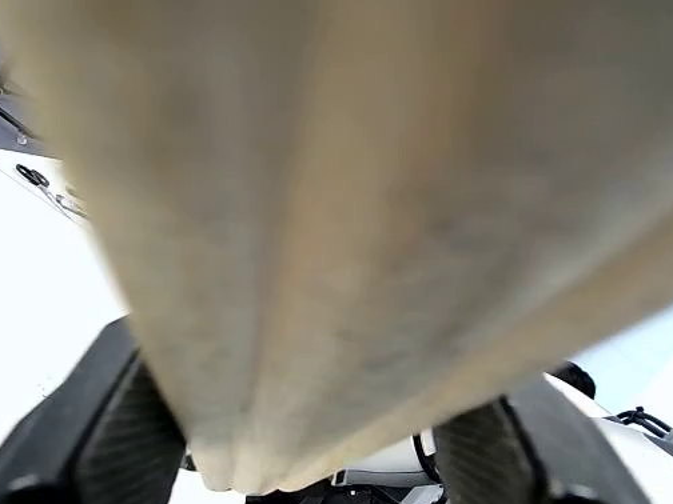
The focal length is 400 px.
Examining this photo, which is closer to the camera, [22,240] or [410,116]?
[410,116]

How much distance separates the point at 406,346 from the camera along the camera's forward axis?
0.157ft

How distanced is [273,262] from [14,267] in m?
0.66

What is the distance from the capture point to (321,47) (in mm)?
34

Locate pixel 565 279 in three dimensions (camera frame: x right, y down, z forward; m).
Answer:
(0.023, 0.003, 0.042)

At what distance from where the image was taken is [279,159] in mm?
34

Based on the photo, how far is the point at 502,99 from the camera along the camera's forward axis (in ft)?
0.11

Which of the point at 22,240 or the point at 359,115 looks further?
the point at 22,240

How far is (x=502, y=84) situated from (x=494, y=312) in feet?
0.08

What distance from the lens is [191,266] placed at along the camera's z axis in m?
0.04

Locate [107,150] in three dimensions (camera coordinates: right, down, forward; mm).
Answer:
(-20, -9, 35)

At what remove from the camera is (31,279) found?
543 millimetres

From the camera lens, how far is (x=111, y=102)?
3.5 cm

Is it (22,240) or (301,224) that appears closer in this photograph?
(301,224)

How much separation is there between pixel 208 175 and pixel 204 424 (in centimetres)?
5.0

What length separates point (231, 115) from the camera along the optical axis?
0.03m

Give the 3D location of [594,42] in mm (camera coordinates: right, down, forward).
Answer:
(20, -16, 34)

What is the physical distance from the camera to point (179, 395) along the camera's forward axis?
0.06 metres

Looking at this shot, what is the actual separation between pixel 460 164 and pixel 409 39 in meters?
0.01

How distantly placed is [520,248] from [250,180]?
0.03 m
